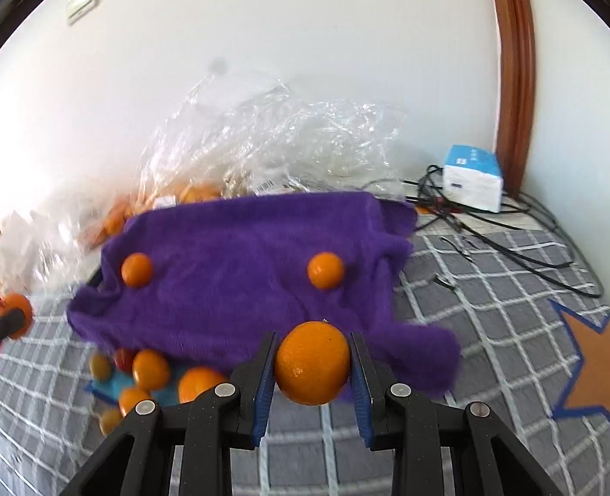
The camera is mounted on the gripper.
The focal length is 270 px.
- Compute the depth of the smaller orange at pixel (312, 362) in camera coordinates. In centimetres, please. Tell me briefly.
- Depth: 9.3 cm.
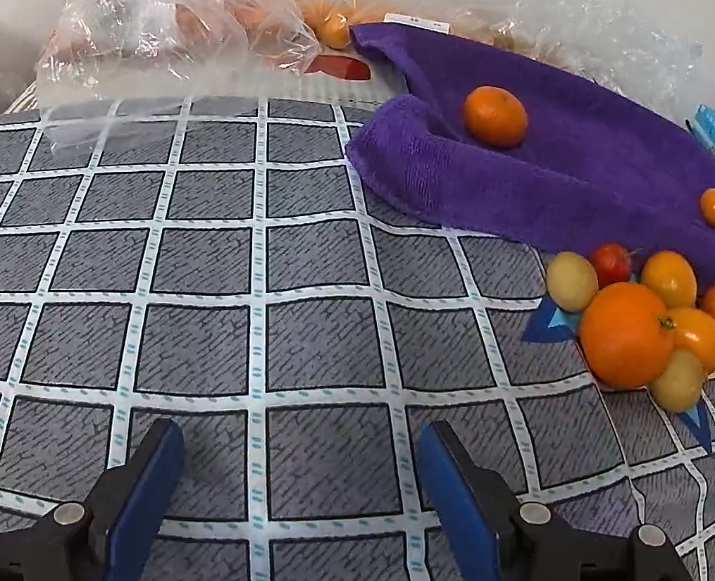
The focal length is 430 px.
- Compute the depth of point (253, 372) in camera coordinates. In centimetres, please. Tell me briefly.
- Depth: 12.9 cm.
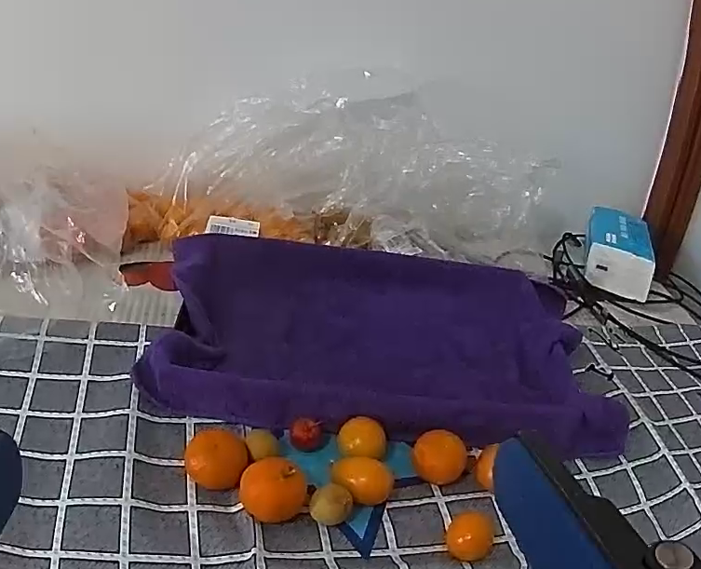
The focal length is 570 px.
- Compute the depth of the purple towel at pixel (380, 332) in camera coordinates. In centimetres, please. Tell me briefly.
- Depth: 51.8 cm.
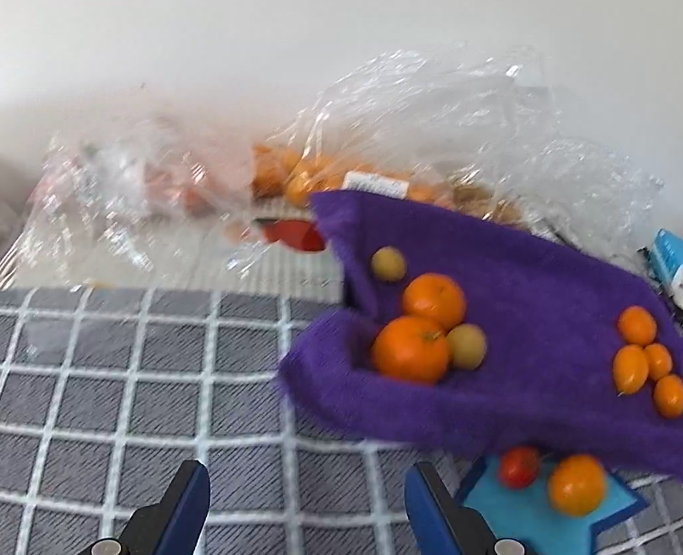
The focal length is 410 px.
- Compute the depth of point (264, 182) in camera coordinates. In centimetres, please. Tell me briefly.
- Depth: 38.1 cm.
